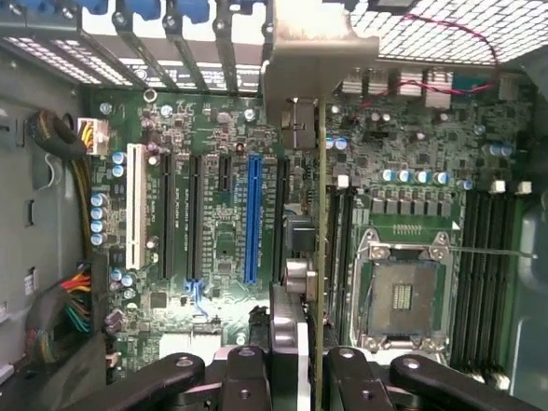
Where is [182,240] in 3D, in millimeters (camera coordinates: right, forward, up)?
(-66, 263, -26)

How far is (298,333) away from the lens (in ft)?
0.378

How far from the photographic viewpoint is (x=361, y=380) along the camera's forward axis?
3.55 inches

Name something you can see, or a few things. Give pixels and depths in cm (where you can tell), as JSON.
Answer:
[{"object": "motherboard", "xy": [213, 225], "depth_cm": 26.4}, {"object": "gpu", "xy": [300, 261]}, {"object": "empty CPU socket", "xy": [404, 294], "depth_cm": 27.8}]

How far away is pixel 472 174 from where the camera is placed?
27.5 cm

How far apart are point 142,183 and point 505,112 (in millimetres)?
269

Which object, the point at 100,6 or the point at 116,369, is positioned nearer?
the point at 100,6

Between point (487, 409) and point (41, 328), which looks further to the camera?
point (41, 328)

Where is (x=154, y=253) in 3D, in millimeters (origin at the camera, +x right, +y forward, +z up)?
(-86, 261, -35)

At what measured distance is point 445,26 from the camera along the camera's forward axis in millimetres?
166

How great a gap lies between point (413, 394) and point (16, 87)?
0.218 meters

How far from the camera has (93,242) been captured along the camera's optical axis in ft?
0.824

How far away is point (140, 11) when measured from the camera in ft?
0.466

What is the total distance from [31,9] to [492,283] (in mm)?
329

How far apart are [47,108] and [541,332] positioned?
358mm

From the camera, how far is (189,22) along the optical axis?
0.150m

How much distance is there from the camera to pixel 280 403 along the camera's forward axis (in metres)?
0.109

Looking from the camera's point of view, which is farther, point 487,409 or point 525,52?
point 525,52
